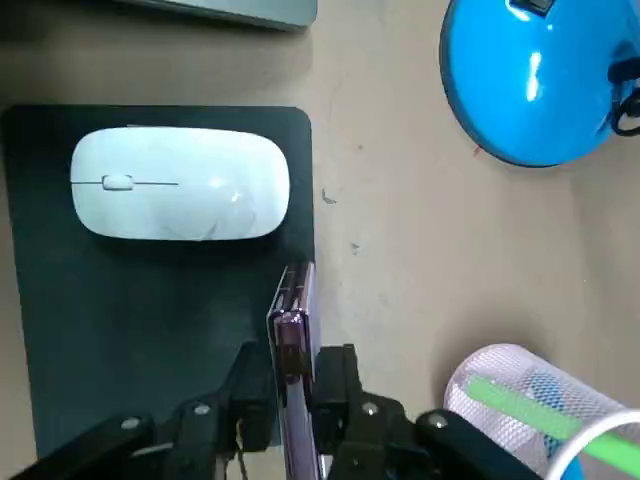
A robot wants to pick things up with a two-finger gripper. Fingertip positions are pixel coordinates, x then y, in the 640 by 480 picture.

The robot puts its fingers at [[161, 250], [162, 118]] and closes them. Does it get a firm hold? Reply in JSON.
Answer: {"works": true}

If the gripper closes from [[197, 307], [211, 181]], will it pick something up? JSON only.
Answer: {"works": false, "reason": "finger_hits_object"}

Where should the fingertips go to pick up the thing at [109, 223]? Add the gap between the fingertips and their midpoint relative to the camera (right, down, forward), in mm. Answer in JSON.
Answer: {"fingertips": [[186, 114], [189, 256]], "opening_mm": 78, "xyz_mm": [-75, -32, 213]}

